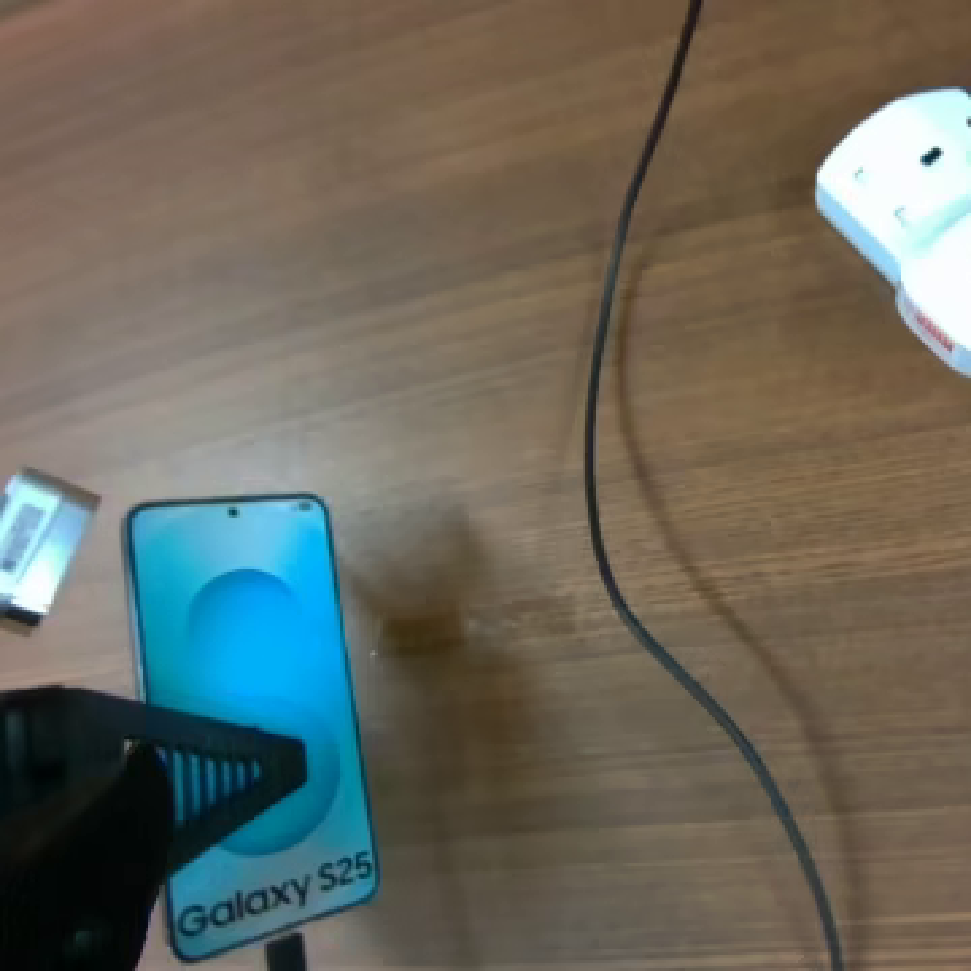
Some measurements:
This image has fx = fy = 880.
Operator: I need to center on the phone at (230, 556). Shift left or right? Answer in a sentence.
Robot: Relative to the gripper, the phone at (230, 556) is on the left.
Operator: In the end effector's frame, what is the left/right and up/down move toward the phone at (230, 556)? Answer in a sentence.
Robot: The in-plane displacement from the gripper axis to the phone at (230, 556) amounts to 11.7 cm left and 6.8 cm down.
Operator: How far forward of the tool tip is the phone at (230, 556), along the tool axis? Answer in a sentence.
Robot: The approach-axis offset between the TCP and the phone at (230, 556) is 17.4 cm.
